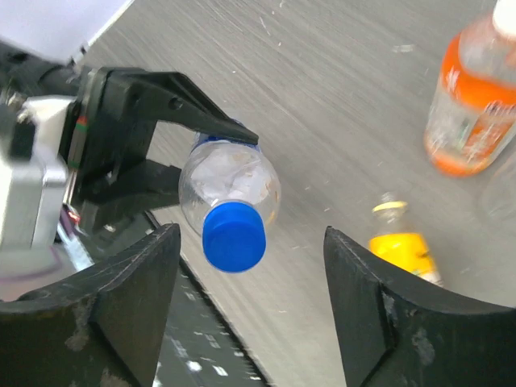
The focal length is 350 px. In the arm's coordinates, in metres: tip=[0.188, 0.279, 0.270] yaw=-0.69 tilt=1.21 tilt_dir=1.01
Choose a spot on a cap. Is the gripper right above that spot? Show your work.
Cap: at (234, 235)
Where the gripper would land: (257, 238)
Offset right in the picture ≈ -0.010 m
Offset up in the picture ≈ 0.002 m
Picture right, in the arm's axes = (cos(yaw), sin(yaw)) = (cos(-0.69), sin(-0.69)) = (0.771, -0.637)
Picture up, in the arm's axes = (-sin(yaw), cos(yaw)) = (0.637, 0.771)
Move = offset right * picture right + offset up * picture up = -0.010 * (0.771, -0.637) + 0.002 * (0.637, 0.771) = (-0.006, 0.008) m
Goal = tip + move = (0.188, 0.279) + (-0.006, 0.008) = (0.182, 0.287) m
Distance to move = sqrt((-0.006)^2 + 0.008^2) = 0.010 m
Lined up (within 0.02 m)? 0.010 < 0.02, so yes
